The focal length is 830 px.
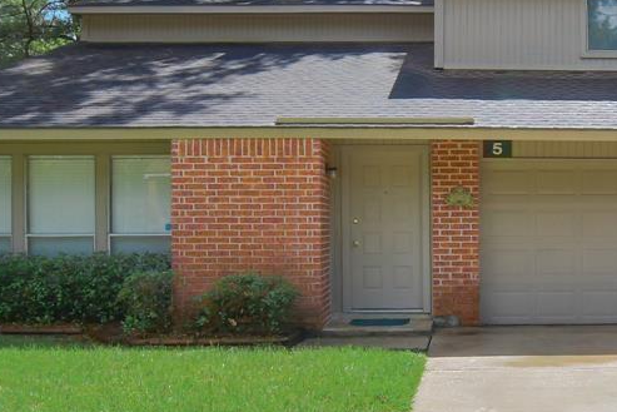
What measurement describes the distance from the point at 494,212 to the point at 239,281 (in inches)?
138

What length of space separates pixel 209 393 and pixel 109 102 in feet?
17.4

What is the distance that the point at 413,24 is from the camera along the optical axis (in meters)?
13.7

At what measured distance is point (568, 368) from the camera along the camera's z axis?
25.1ft

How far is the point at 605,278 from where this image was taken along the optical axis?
10.6 metres

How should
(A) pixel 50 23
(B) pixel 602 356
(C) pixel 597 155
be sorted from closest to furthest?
(B) pixel 602 356 < (C) pixel 597 155 < (A) pixel 50 23

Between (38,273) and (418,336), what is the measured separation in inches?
178

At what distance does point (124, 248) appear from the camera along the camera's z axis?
10900 millimetres

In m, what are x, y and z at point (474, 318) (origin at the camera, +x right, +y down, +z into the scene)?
(2.11, 1.42, 10.41)

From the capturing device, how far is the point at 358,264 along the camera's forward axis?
35.7 ft

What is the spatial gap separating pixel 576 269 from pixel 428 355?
320 cm

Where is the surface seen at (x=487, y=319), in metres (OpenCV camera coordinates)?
(2.33, 1.47, 10.68)

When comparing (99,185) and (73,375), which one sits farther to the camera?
(99,185)

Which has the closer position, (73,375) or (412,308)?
(73,375)

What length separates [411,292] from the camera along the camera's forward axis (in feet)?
35.4

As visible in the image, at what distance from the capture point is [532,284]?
35.0 ft

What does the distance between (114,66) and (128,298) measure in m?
4.33

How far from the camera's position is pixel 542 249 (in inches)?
419

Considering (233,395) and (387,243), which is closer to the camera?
(233,395)

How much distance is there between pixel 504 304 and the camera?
10677 millimetres

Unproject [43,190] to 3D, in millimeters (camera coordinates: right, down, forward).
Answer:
(-3399, -207, 11068)

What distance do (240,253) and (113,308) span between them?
5.40ft

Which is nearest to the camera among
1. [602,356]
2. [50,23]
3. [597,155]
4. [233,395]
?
[233,395]
